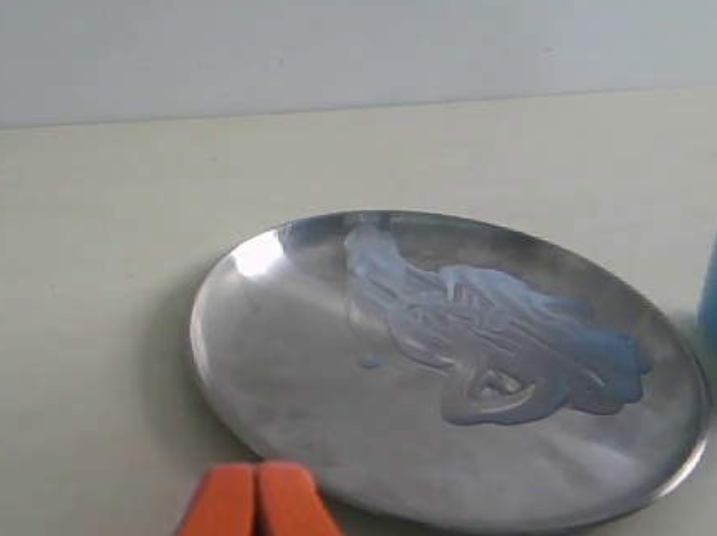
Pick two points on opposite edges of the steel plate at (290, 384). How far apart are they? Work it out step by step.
Actual span ≈ 24.7 cm
Edges: (192, 308), (706, 436)
Span in the image = √((706 - 192)² + (436 - 308)²) = 530 px
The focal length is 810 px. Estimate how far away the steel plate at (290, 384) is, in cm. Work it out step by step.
Distance from the camera = focal length · actual span / span in the image = 810 · 24.7 / 530 = 37.7 cm
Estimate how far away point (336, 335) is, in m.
0.425
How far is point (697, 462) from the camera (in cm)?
36.8
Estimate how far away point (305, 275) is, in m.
0.469
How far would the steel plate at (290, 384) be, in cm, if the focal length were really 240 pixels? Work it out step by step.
Distance from the camera = focal length · actual span / span in the image = 240 · 24.7 / 530 = 11.2 cm
